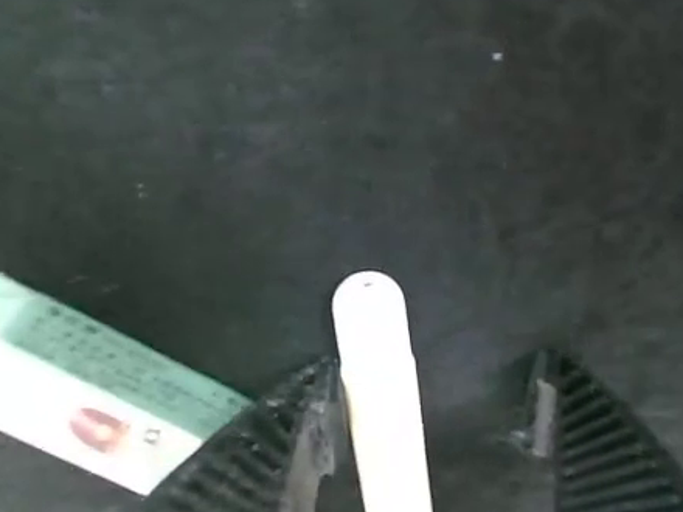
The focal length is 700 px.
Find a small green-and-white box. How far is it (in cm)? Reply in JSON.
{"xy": [65, 370], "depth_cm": 11.3}
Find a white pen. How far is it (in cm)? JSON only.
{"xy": [381, 441], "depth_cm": 12.6}
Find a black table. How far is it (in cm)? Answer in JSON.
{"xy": [617, 114], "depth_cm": 10.4}
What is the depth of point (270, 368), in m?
0.128
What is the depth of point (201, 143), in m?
0.109
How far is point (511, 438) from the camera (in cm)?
13.2
